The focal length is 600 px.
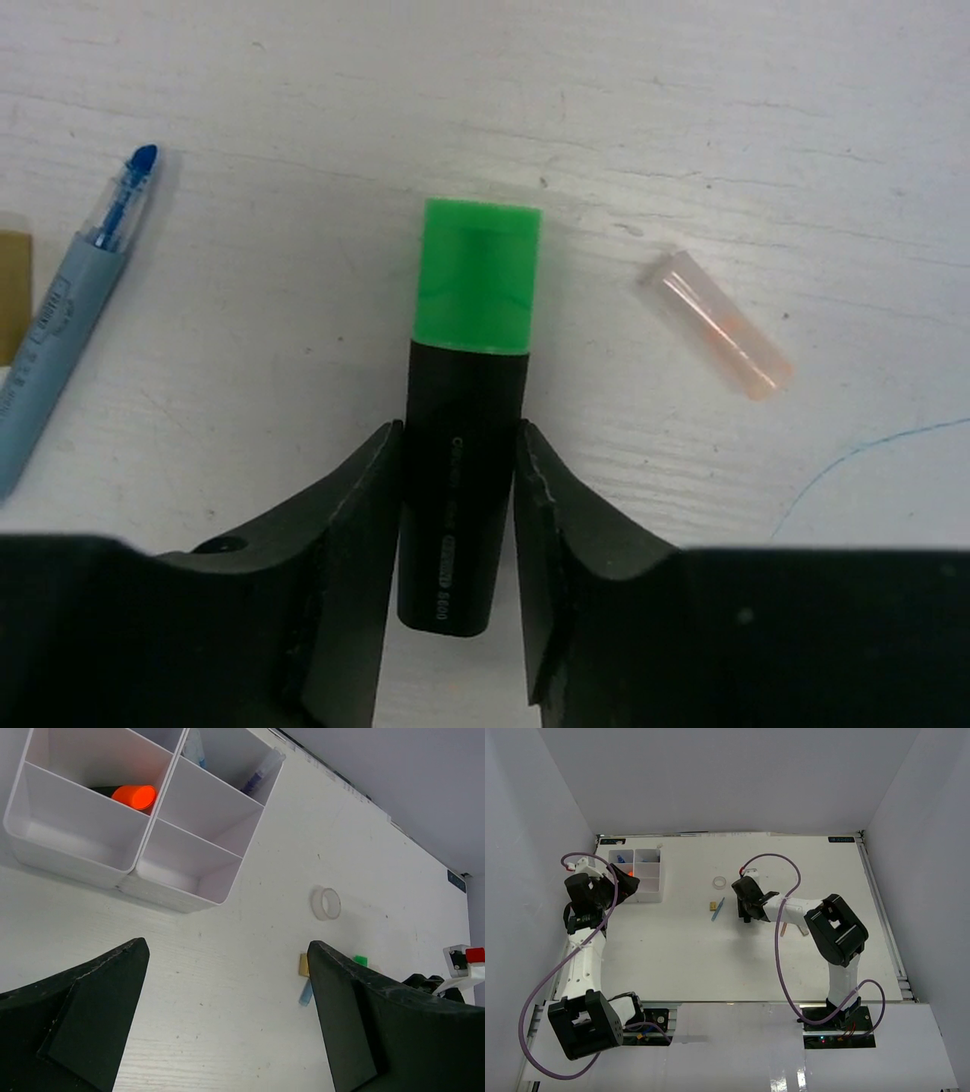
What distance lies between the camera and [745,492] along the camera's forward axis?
15.2cm

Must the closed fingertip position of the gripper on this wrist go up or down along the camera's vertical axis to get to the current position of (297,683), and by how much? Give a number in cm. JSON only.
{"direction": "down", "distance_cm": 1.8}

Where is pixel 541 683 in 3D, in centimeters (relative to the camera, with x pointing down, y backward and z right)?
(4.3, -8.2, 0.8)

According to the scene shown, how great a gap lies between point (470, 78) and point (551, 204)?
0.111ft

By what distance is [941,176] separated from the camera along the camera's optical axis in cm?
13.8

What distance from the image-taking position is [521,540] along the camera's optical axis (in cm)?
11.5

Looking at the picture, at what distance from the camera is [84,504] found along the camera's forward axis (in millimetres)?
155

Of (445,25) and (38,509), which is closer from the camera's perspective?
(445,25)

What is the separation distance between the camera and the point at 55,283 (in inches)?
5.35

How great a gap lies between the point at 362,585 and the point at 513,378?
0.192ft

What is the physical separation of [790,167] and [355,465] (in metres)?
0.119

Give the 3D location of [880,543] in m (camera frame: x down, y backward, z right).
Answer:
(0.045, -0.154, 0.104)

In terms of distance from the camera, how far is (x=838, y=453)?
0.492 feet

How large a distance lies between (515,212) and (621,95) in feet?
0.135

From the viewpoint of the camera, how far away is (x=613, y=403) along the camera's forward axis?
148 millimetres

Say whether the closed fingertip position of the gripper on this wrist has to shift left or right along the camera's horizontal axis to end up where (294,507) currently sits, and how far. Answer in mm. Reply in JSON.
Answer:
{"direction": "left", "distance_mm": 23}

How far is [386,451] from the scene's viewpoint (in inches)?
4.78

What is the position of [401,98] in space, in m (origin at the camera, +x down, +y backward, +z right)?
(-0.063, -0.137, -0.019)

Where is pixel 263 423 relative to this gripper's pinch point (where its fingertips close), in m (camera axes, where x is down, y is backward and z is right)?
(-0.004, -0.001, -0.050)

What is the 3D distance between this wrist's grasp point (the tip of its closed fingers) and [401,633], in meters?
0.057

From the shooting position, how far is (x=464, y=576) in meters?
0.141

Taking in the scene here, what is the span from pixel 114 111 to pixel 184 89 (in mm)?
18

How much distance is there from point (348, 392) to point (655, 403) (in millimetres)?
77
